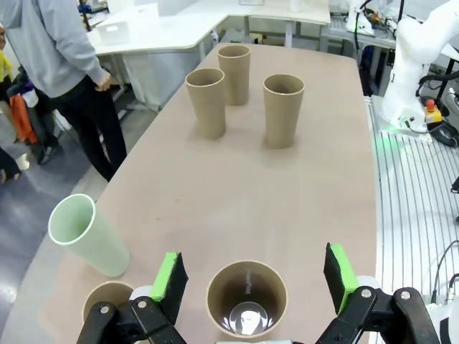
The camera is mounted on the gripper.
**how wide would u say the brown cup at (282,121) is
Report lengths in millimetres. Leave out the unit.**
71

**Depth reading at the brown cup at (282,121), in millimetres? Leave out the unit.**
532

